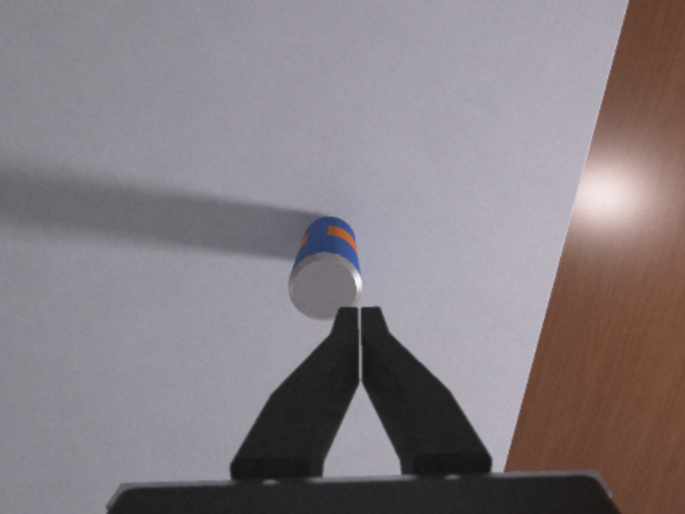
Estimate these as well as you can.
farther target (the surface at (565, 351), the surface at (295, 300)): the surface at (565, 351)
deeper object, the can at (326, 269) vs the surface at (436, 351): the surface at (436, 351)
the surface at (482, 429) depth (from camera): 0.478 metres
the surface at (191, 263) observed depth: 0.408 metres
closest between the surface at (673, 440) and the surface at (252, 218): the surface at (252, 218)
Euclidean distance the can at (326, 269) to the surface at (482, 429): 0.354 metres
